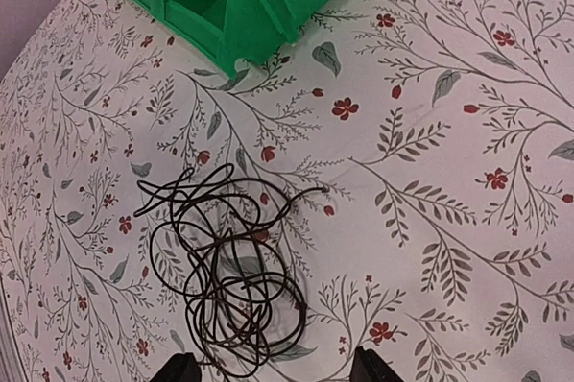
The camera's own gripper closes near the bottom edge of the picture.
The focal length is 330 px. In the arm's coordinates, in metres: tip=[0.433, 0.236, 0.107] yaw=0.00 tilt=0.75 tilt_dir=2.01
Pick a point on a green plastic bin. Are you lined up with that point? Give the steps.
Green plastic bin: pixel (238, 15)
Going straight down, the gripper lands at: (334, 321)
Error right in the image ~ -0.032 m
Error up in the image ~ 0.182 m
Image right, in the arm's axes = (cos(yaw), sin(yaw)) = (cos(0.00), sin(0.00)) = (1.000, 0.000)
Image up, in the arm's axes = (-sin(yaw), cos(yaw)) = (0.000, 1.000)
Move = error right * image right + error up * image up = -0.032 * (1.000, 0.000) + 0.182 * (0.000, 1.000) = (-0.032, 0.182) m
New position = tip + move = (0.433, 0.236) + (-0.032, 0.182) = (0.401, 0.418) m
Distance to move = sqrt((-0.032)**2 + 0.182**2) = 0.185 m
Lined up (within 0.02 m)? 0.185 >= 0.02, so no
